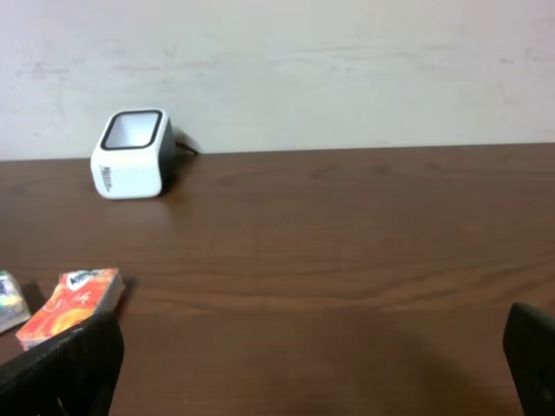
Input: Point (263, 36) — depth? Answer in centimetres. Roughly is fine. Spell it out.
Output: Fifty-three centimetres.
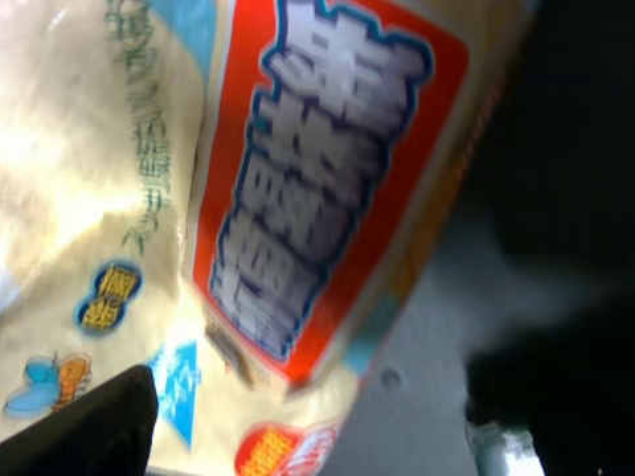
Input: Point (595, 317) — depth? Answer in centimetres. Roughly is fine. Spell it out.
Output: Eleven centimetres.
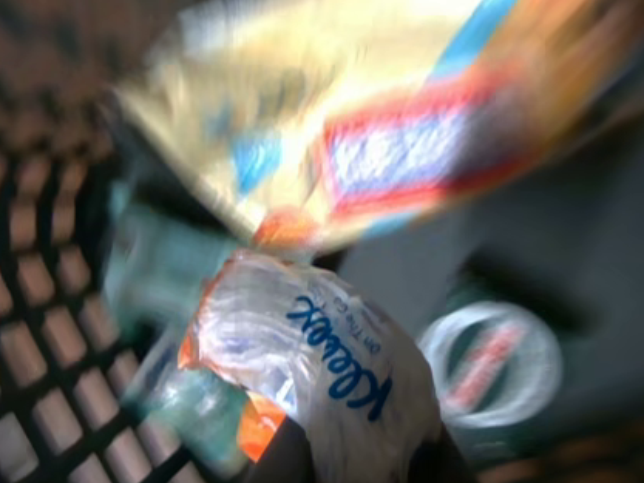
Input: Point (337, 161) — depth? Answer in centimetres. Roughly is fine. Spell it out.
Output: Twenty-one centimetres.
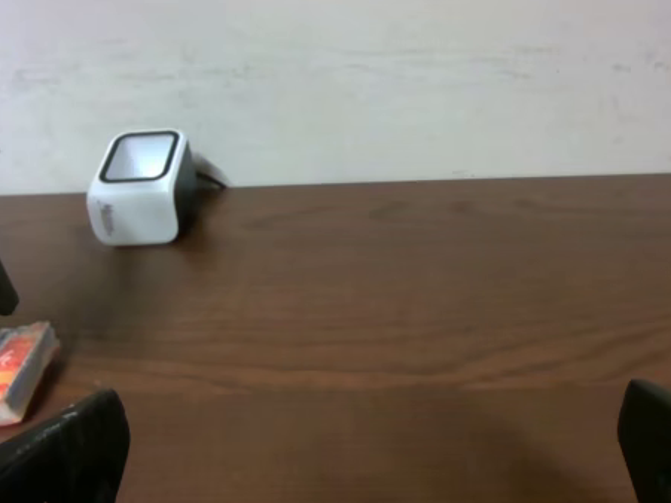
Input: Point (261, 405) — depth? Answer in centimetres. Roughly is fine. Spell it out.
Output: Thirty-one centimetres.
